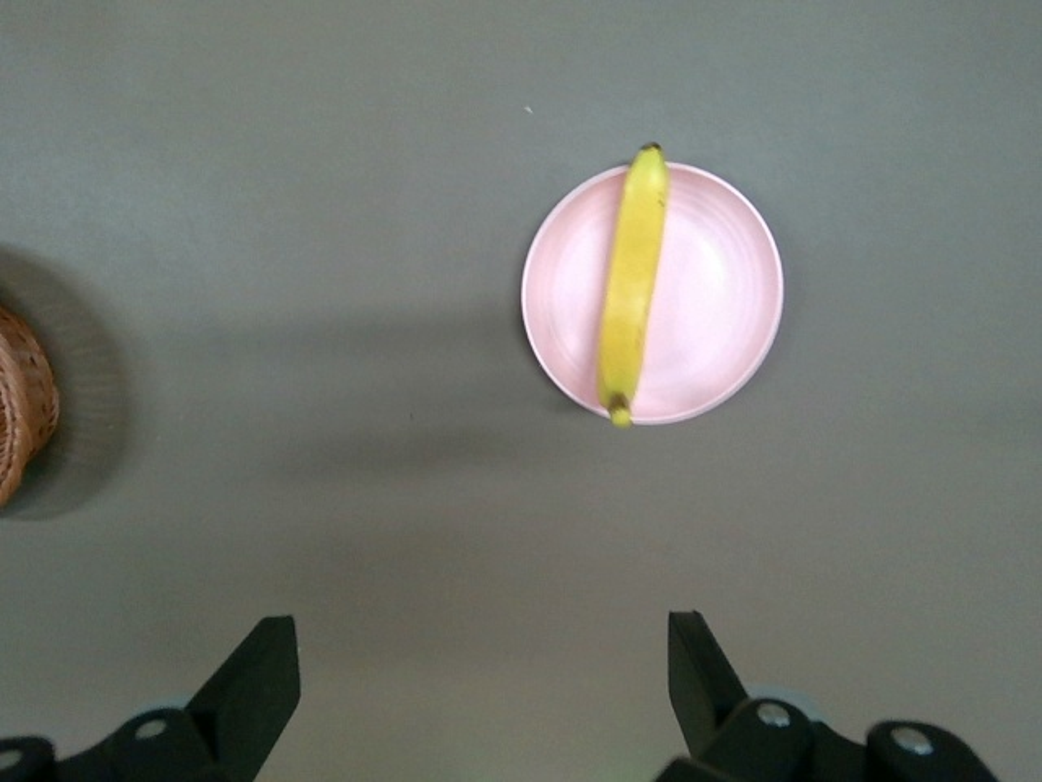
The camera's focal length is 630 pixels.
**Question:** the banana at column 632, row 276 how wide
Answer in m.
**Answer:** 0.036 m

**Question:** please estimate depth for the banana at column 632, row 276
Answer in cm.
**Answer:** 46.0 cm

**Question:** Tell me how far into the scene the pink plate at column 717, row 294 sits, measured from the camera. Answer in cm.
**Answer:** 48.6 cm

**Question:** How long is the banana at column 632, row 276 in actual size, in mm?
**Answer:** 204 mm

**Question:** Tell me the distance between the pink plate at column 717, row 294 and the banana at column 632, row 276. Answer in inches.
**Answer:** 2.9 in

